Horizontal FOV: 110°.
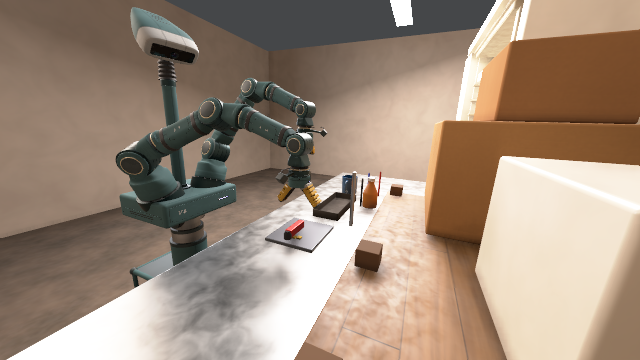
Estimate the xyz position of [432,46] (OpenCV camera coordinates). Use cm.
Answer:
(215.8, -256.1, 437.8)

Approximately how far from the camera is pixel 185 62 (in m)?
0.977

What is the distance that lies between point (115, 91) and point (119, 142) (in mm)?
677

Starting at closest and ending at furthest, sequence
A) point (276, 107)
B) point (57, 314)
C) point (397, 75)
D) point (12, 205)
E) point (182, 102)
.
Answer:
1. point (57, 314)
2. point (12, 205)
3. point (182, 102)
4. point (397, 75)
5. point (276, 107)

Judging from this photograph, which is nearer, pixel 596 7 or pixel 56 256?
pixel 596 7

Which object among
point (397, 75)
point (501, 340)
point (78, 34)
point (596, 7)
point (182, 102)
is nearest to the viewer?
point (501, 340)

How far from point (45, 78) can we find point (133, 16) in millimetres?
2854

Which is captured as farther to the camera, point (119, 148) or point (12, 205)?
point (119, 148)

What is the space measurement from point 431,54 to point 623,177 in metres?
5.080

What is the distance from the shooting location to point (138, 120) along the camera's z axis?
335.3 cm

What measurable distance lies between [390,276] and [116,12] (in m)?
4.427

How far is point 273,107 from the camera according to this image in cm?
606.0

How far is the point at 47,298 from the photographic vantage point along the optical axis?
1.604 metres

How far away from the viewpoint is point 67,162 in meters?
2.730

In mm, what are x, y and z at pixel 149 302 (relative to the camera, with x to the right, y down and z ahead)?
(-376, 270, 504)

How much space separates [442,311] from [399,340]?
12.7 centimetres

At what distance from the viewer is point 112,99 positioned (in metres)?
3.045

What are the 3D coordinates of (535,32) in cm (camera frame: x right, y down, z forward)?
(110.8, -75.8, 117.3)

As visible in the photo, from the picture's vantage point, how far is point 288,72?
568.4 centimetres

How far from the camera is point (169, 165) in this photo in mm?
3854

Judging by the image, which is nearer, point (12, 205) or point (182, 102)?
point (12, 205)

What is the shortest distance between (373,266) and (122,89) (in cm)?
409.4

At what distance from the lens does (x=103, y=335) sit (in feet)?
1.392
